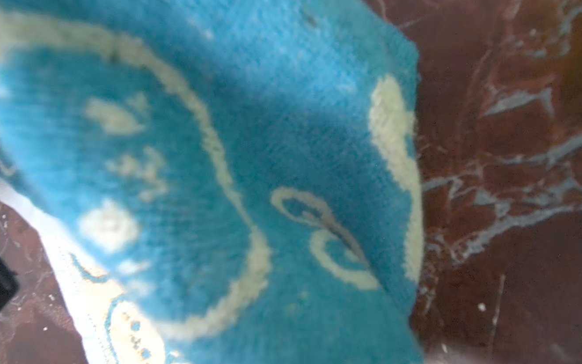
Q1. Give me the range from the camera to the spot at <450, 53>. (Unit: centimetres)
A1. 9.0

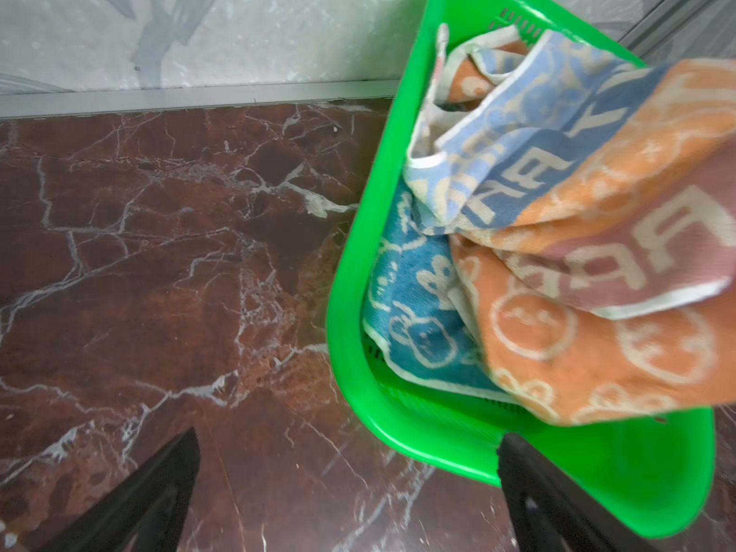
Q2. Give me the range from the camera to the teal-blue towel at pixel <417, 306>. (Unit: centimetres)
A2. 26.5

